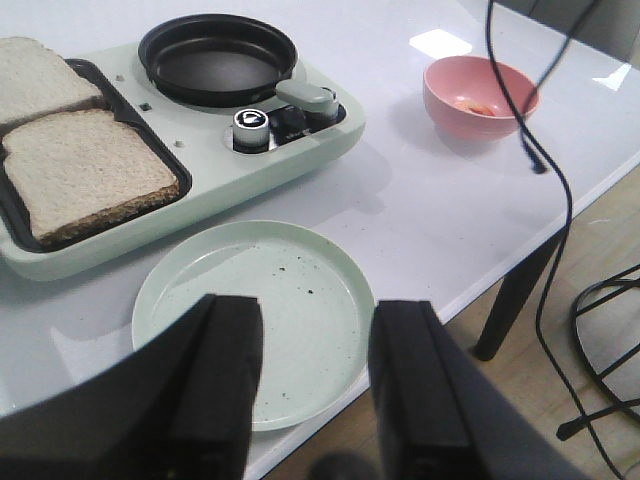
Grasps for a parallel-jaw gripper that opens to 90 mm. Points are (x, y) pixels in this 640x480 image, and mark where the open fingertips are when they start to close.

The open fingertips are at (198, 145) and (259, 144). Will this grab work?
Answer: No

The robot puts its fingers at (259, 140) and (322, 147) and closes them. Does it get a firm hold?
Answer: No

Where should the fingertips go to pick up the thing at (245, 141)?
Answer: [[221, 133], [280, 135]]

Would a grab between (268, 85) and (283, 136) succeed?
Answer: No

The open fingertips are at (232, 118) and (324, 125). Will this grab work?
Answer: No

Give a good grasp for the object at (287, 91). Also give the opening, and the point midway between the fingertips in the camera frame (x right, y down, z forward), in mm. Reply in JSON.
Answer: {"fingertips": [[260, 111], [349, 116]], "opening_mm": 86, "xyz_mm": [-15, -103, 480]}

